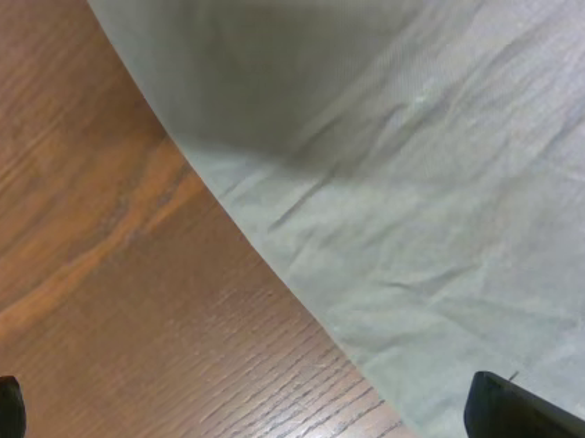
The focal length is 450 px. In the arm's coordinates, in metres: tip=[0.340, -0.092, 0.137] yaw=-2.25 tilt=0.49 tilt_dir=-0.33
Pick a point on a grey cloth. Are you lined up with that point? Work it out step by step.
Grey cloth: pixel (434, 144)
Where the gripper would land: (292, 320)
Offset right in the picture ≈ 0.068 m
Offset up in the picture ≈ 0.086 m
Picture right, in the arm's axes = (cos(yaw), sin(yaw)) = (cos(-2.25), sin(-2.25)) = (-0.628, -0.778)
Picture up, in the arm's axes = (-sin(yaw), cos(yaw)) = (0.778, -0.628)
Move = offset right × picture right + offset up × picture up = 0.068 × (-0.628, -0.778) + 0.086 × (0.778, -0.628) = (0.024, -0.107) m
Target = tip + move = (0.340, -0.092) + (0.024, -0.107) = (0.364, -0.199) m
Distance to move = √(0.024² + (-0.107)²) = 0.110 m
Lined up (within 0.02 m)? 0.110 ≥ 0.02, so no
